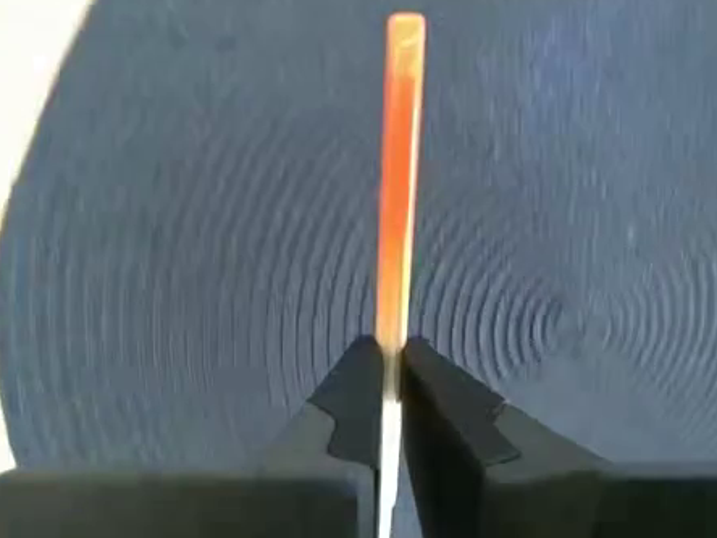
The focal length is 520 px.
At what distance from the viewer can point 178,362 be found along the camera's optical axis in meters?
0.17

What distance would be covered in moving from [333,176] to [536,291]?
86 millimetres

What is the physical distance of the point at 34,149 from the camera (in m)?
0.15

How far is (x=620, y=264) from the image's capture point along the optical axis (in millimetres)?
199

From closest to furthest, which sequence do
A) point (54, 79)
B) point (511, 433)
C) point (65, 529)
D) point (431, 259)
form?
point (65, 529), point (511, 433), point (54, 79), point (431, 259)

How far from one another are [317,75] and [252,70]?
2.0 centimetres

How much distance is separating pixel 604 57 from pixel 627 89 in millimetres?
15

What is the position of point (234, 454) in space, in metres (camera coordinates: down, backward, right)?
(0.064, -0.177, -0.042)

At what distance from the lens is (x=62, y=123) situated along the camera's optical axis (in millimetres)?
148

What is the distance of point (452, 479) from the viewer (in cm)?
6.8

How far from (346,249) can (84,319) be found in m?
0.09

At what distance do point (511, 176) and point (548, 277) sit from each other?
0.131 feet

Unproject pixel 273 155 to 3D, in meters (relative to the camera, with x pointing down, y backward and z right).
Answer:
(-0.035, -0.163, -0.027)

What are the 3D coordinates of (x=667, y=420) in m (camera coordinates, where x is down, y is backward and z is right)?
(0.063, -0.217, 0.129)

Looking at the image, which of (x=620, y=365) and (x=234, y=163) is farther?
(x=620, y=365)

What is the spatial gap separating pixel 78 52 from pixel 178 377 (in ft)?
0.33

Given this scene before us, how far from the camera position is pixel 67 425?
16.3cm

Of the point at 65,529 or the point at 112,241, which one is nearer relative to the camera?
the point at 65,529

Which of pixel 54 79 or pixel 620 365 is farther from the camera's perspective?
pixel 620 365

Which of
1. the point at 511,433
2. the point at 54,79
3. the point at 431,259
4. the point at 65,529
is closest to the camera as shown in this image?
the point at 65,529

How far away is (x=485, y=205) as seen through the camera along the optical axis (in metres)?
0.18

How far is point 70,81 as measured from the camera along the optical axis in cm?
14.7

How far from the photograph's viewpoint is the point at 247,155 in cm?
16.1
